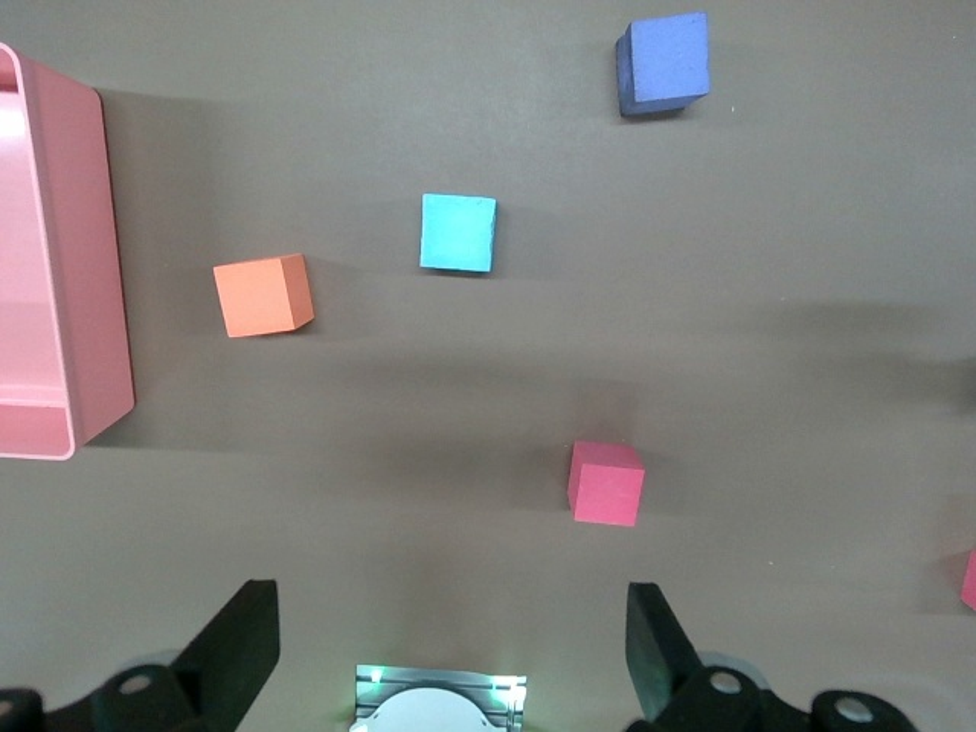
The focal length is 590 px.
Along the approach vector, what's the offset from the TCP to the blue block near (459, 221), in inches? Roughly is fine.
13 in
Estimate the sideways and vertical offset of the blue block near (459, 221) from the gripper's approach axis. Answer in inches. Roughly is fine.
left: 1 in; up: 6 in
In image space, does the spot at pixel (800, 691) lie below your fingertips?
yes
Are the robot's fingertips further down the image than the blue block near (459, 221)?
yes
